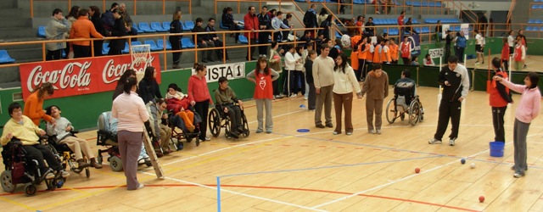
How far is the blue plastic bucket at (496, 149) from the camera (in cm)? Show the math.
Edges: (496, 141), (496, 157)
Physical span ≈ 27.5 cm
Apparent span = 157 - 141 = 16 px
Focal length ≈ 620 px
Distance from the camera = focal length · physical span / apparent span = 620 · 27.5 / 16 = 1065.6 cm
